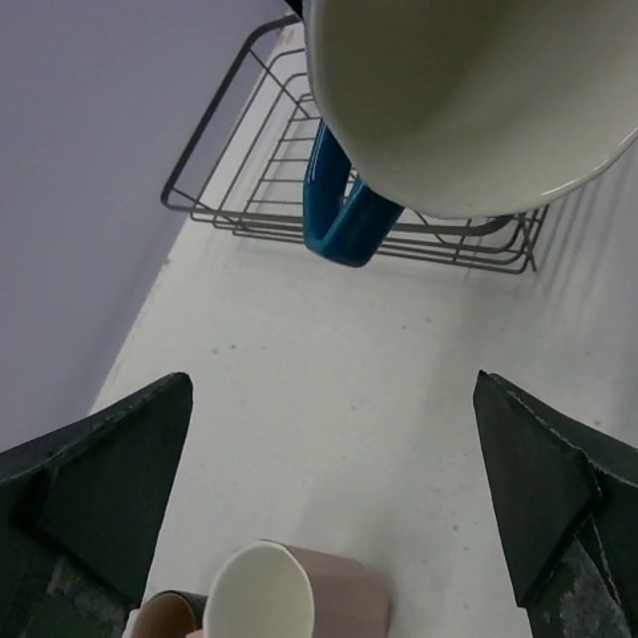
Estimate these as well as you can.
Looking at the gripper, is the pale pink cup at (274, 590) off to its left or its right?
left
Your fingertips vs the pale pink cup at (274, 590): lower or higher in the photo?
higher
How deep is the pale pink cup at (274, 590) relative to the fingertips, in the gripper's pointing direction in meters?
0.014
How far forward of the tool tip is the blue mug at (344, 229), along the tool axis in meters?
0.029
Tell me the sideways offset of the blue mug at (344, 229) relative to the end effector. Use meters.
0.005 right
